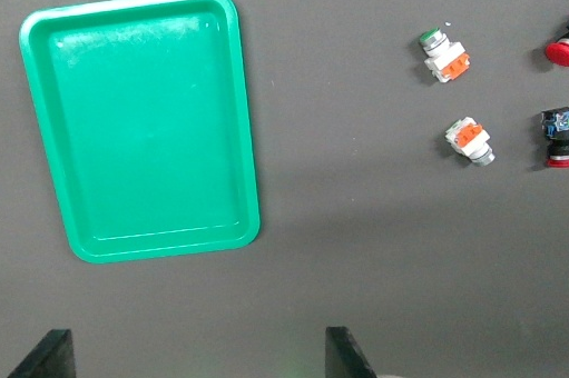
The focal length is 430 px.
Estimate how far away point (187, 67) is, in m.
0.550
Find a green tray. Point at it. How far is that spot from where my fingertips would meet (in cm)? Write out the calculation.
Where the fingertips would meet: at (201, 356), depth ≈ 16.4 cm
Green tray: at (137, 78), depth ≈ 55.4 cm
Forward = object depth − fingertip depth = 55.4 − 16.4 = 39.0 cm
Right of the fingertips ≈ -10.6 cm
Down from the fingertips ≈ -21.1 cm
Total distance = √(forward² + right² + down²) = √(39.0² + (-10.6)² + (-21.1)²) = 45.6 cm
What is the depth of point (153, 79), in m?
0.554
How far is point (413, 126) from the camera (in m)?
0.575
